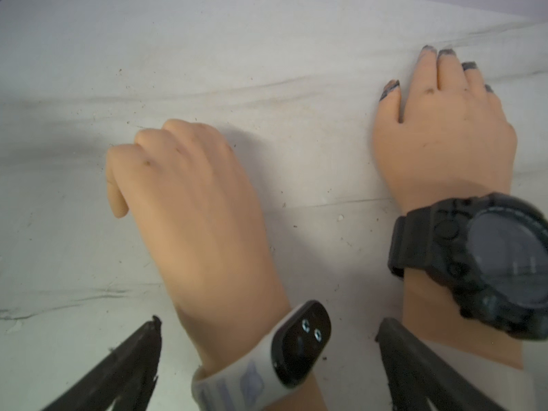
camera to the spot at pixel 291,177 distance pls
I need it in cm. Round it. 18 centimetres or so.
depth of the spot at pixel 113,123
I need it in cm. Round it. Close to 22 centimetres.
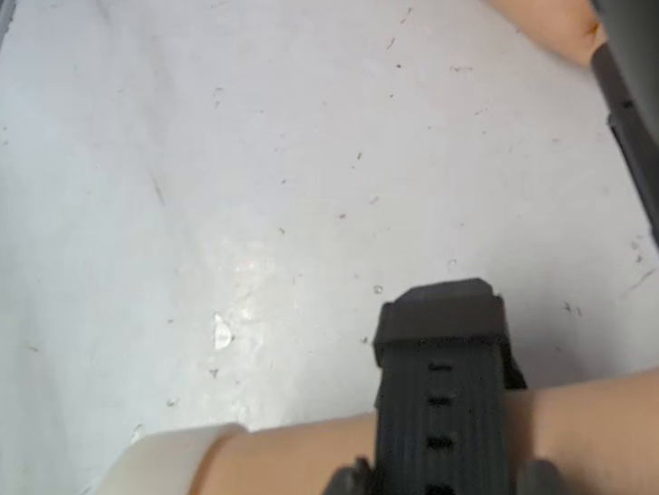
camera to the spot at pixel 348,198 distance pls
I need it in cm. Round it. 19 centimetres or so.
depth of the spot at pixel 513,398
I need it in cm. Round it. Close to 11 centimetres.
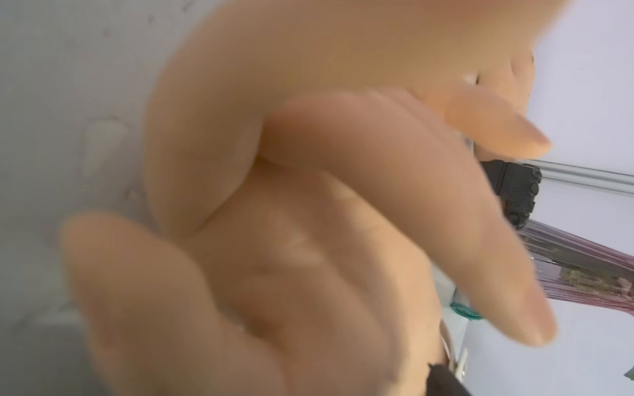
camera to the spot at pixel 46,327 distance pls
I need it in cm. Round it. 6 centimetres or so.
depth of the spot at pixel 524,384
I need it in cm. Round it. Close to 67 centimetres.
